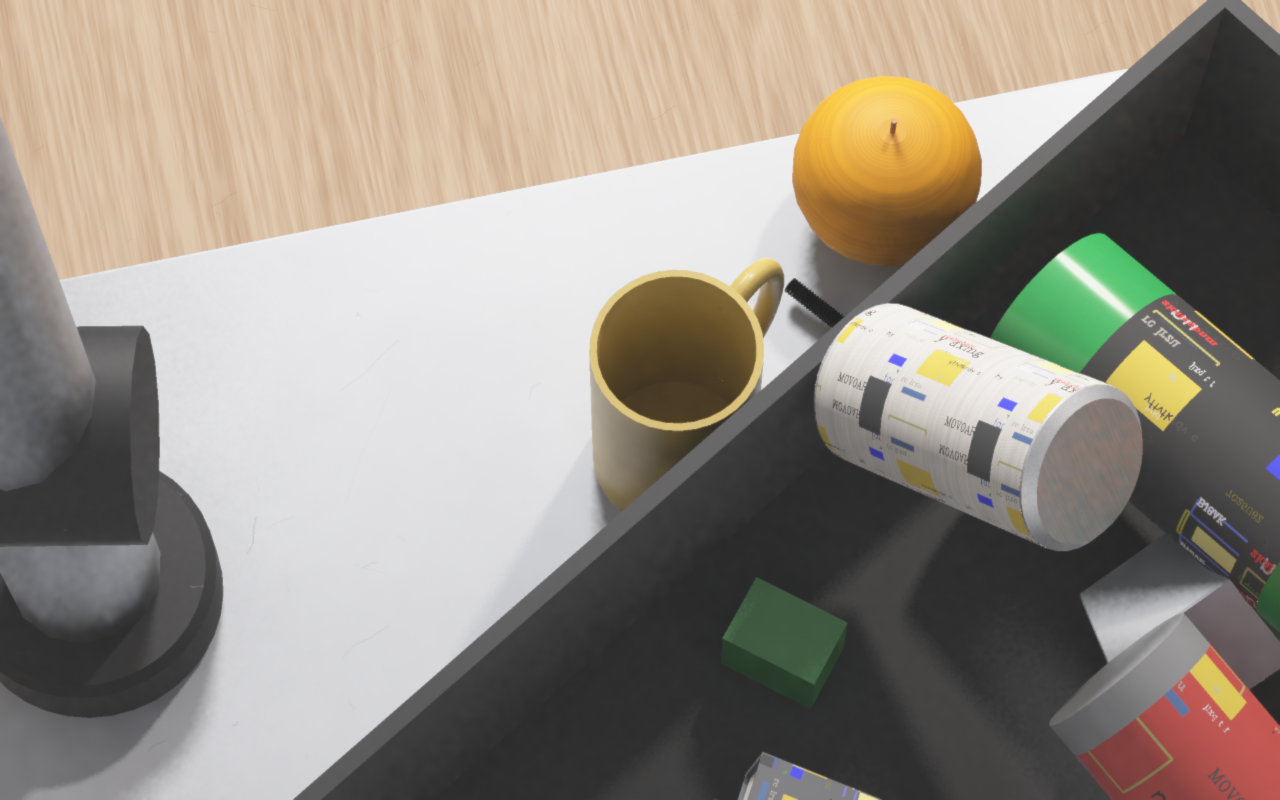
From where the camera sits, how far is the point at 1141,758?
52.04 inches

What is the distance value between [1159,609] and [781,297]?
21.0 cm

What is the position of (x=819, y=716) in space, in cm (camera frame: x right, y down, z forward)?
(7.5, 13.2, 146.1)

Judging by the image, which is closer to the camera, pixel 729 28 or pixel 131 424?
pixel 131 424

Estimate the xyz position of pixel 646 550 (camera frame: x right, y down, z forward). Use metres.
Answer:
(0.003, 0.060, 1.409)

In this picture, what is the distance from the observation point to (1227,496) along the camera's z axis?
4.495ft

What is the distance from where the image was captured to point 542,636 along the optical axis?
4.555ft

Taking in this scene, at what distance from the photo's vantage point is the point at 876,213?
148.4 cm

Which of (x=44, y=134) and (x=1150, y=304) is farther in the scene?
(x=44, y=134)

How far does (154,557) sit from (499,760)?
0.541 ft

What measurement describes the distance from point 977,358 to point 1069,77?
3.375ft

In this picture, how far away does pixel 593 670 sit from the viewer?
146.9 cm

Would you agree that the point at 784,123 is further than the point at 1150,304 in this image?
Yes

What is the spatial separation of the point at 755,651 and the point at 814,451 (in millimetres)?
101

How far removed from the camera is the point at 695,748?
1456 mm

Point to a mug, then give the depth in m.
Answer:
[673,368], 1.504 m

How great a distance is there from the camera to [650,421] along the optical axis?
139.2 cm

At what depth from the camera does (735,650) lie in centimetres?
144.5
